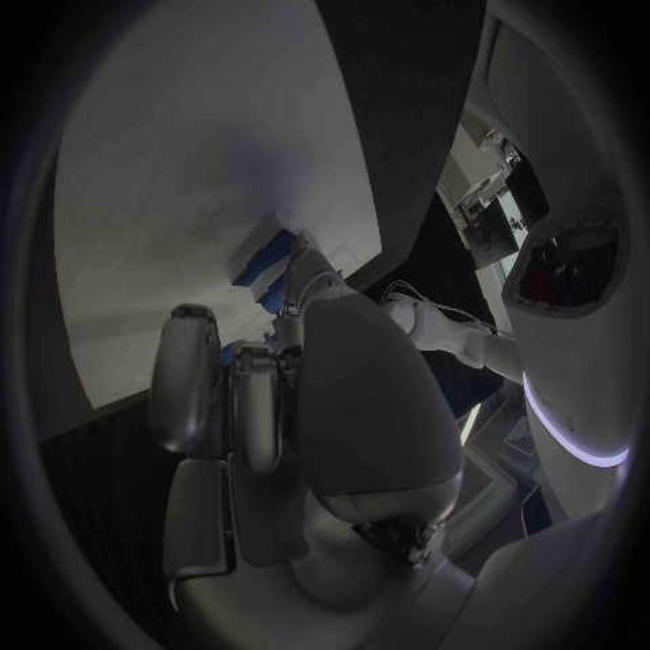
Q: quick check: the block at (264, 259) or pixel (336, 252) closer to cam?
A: the block at (264, 259)
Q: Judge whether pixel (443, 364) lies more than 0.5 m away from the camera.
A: yes
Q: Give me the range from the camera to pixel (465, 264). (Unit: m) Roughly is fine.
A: 1.12 m
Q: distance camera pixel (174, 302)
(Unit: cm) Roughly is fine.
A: 12 cm
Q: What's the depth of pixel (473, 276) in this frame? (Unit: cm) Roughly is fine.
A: 110 cm
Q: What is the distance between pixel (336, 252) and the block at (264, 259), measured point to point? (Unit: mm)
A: 130 mm
